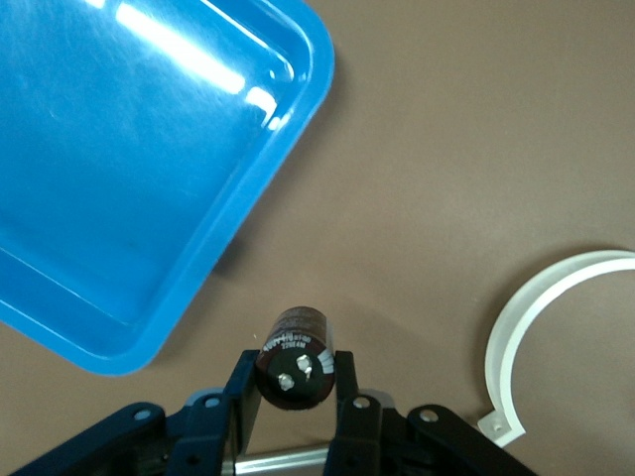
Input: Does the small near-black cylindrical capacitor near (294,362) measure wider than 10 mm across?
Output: yes
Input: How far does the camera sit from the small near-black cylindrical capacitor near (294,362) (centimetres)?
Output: 14.1 cm from the camera.
